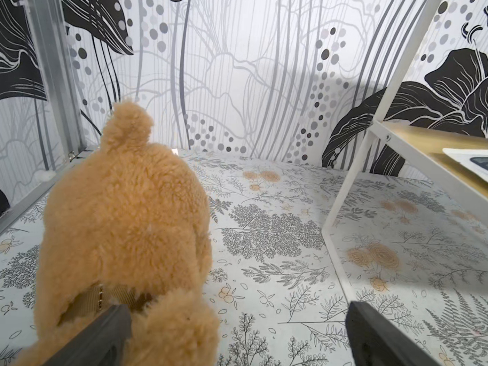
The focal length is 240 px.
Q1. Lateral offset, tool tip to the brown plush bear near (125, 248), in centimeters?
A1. left 6.0 cm

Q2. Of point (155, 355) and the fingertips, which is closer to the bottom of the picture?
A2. point (155, 355)

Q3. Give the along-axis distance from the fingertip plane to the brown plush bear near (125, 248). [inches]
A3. 1.5 in

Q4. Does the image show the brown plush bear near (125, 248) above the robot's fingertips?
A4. yes

